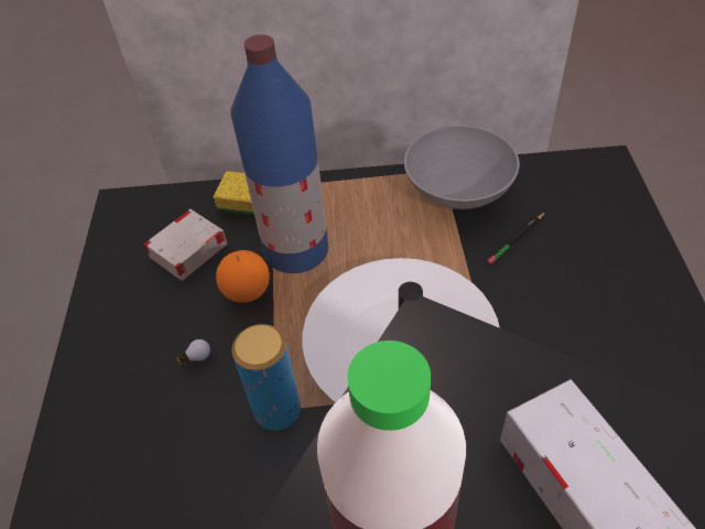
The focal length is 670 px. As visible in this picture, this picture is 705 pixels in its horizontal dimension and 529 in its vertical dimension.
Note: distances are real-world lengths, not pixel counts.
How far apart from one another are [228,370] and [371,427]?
0.57 meters

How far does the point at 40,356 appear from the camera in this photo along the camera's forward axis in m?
1.92

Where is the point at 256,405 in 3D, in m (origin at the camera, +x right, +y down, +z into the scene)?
(-0.100, 0.146, 0.698)

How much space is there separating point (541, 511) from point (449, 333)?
132mm

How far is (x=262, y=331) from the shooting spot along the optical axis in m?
0.66

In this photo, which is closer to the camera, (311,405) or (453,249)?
(311,405)

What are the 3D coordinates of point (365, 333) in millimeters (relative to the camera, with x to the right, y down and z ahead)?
(15, 83, 811)

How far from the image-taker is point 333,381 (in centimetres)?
75.5

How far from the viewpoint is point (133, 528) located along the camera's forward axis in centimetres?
68.0

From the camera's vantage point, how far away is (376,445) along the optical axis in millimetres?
251

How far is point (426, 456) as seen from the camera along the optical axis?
257 millimetres

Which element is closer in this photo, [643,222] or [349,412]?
[349,412]

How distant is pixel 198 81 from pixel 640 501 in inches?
43.85

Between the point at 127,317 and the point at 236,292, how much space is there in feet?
0.50

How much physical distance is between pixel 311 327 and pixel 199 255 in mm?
198

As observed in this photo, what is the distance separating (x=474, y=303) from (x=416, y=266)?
89mm

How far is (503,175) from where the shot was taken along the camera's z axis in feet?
3.12

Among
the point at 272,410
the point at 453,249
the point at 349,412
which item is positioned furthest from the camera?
the point at 453,249

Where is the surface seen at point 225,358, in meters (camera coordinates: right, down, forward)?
(-0.152, 0.113, 0.805)

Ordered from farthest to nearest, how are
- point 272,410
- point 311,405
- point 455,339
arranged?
1. point 311,405
2. point 272,410
3. point 455,339

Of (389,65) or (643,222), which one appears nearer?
(643,222)

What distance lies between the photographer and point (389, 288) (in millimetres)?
847

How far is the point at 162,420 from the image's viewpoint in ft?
2.48
